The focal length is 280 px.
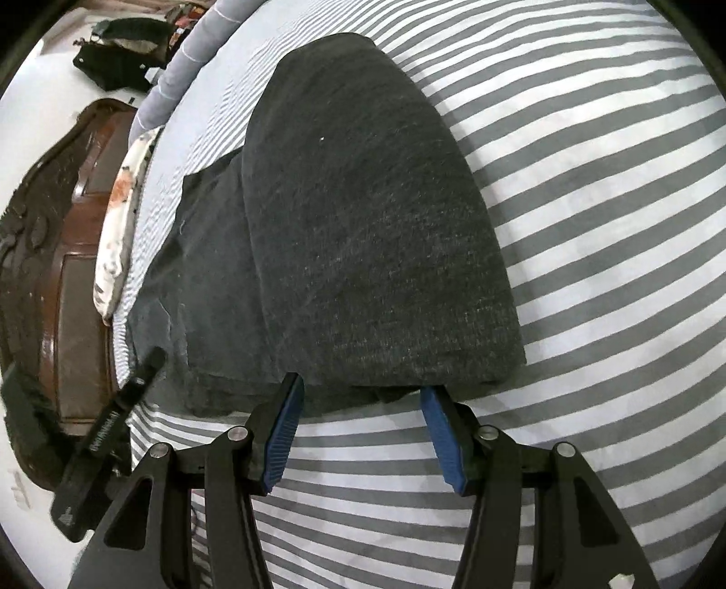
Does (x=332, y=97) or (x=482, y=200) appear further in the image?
(x=332, y=97)

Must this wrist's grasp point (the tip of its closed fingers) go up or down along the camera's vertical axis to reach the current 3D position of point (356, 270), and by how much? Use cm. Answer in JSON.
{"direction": "up", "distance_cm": 5.2}

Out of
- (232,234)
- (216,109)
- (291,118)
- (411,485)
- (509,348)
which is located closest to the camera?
(509,348)

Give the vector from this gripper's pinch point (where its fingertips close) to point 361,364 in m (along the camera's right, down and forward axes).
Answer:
(-0.001, -0.012, -0.010)

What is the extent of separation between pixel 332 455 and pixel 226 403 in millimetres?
111

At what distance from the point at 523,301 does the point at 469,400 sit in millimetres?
43

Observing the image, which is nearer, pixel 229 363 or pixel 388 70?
pixel 388 70

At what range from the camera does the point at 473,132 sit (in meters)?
0.101

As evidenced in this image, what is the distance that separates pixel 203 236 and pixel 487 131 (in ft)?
0.725

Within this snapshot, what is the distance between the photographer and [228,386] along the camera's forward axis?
0.190 metres

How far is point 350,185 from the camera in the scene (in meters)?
0.116

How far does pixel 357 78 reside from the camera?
0.367ft

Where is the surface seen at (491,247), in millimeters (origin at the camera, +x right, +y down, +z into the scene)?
(47, -21, 91)

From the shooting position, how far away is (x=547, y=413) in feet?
0.266

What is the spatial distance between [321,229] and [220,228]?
0.365ft

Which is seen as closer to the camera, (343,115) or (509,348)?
(509,348)

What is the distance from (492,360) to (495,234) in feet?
0.149

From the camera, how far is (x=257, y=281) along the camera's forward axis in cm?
16.5

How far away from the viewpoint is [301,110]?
0.127 meters

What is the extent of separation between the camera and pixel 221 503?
46 millimetres

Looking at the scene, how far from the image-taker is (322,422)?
142 millimetres

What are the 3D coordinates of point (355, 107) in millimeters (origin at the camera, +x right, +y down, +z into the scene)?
(-2, -97, 111)

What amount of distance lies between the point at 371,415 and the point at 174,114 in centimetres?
106.1

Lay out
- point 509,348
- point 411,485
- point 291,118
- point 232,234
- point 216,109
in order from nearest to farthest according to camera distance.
point 509,348
point 411,485
point 291,118
point 232,234
point 216,109

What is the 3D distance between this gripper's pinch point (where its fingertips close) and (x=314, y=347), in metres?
0.029

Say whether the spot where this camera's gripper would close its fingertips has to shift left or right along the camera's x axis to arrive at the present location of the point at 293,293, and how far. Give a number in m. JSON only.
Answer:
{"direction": "left", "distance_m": 0.035}

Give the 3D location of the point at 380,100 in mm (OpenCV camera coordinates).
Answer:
(9, -97, 106)
